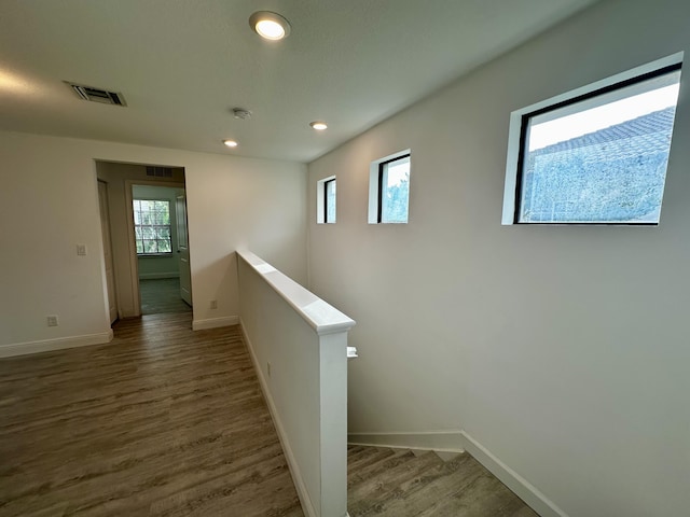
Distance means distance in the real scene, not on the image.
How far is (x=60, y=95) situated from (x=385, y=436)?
3.92 meters

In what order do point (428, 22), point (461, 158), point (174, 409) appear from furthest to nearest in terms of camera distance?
point (174, 409) → point (461, 158) → point (428, 22)

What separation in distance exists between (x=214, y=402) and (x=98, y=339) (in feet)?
7.58

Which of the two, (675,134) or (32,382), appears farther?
(32,382)

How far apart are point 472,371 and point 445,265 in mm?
722

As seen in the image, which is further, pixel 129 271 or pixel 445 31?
pixel 129 271

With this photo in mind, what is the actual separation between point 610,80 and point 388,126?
1.61 metres

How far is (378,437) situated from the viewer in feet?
9.08

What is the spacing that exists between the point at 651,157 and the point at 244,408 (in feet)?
9.54

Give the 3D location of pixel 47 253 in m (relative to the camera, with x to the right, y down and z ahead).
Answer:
(-3.44, -0.06, 3.23)

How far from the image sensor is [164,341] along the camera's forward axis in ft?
11.8

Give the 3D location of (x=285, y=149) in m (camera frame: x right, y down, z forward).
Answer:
(-0.78, -1.43, 3.64)

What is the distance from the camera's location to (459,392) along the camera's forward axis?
6.40 ft

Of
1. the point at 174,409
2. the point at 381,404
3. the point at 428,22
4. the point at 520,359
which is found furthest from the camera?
the point at 381,404

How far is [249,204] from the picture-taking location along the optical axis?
4191 millimetres

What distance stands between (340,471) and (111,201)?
502 centimetres

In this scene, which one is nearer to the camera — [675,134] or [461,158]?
[675,134]

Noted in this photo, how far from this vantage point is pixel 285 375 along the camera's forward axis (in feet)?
5.85

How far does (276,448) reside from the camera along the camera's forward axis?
1.88 metres

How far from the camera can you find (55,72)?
5.81 ft

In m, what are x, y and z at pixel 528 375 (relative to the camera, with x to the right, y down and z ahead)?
(1.00, 0.64, 1.53)

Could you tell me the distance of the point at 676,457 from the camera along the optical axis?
1.05 m

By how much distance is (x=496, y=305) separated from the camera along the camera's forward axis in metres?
1.67
